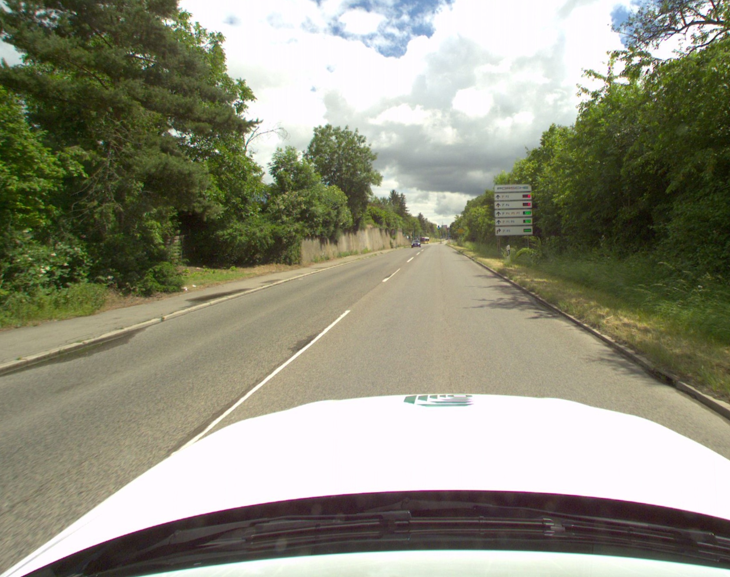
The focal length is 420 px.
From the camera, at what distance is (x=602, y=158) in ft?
43.5

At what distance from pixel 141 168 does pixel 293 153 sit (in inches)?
594

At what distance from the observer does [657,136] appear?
8.98 metres

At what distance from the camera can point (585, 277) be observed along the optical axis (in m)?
11.5

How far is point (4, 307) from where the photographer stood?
9877 millimetres

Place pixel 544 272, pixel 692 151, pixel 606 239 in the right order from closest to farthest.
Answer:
pixel 692 151 → pixel 544 272 → pixel 606 239

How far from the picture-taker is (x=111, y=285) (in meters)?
12.8

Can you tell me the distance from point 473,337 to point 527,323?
1.35 metres

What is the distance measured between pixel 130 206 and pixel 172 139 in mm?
2415

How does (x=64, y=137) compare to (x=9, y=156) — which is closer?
(x=9, y=156)

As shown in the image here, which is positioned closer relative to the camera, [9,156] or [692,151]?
[692,151]

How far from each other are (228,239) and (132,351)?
52.0ft

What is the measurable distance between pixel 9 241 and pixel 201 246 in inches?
541

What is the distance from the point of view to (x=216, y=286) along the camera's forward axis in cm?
1689

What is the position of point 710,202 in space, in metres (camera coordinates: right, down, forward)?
(7.97, -1.90, 8.41)

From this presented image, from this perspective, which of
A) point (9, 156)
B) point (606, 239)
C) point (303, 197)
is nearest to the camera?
point (9, 156)

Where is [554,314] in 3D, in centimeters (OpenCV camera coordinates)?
(372, 51, 783)

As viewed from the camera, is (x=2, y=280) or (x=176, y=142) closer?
(x=2, y=280)

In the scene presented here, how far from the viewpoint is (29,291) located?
11.1 meters

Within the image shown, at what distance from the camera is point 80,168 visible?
428 inches

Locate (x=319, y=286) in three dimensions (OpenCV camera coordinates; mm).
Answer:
(-1464, -139, 15281)

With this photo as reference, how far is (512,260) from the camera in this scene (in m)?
22.5

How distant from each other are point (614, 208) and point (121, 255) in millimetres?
17070
